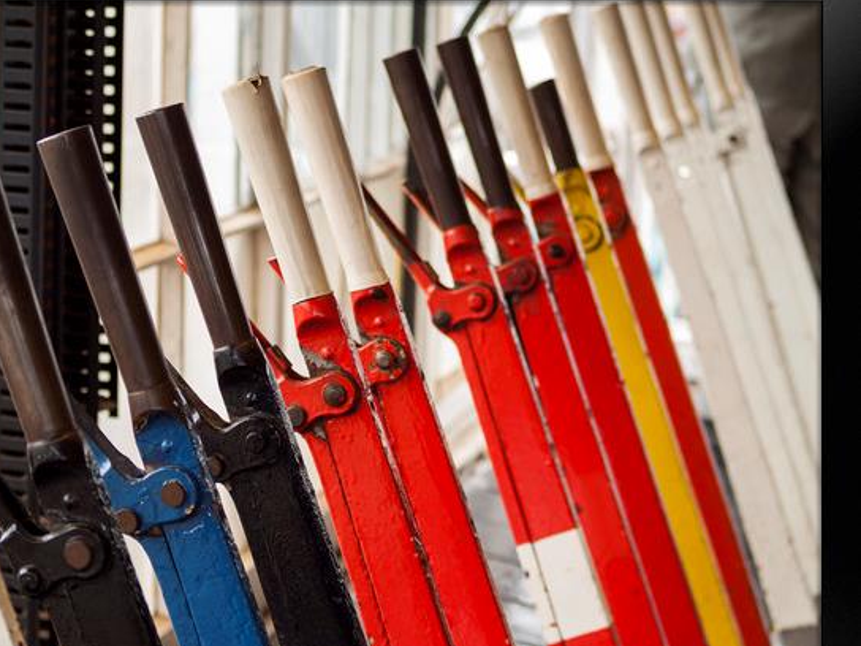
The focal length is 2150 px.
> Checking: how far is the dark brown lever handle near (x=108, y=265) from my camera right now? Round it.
1.7 m
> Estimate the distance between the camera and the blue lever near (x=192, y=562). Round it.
1.7 m
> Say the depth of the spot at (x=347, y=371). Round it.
1.9 m
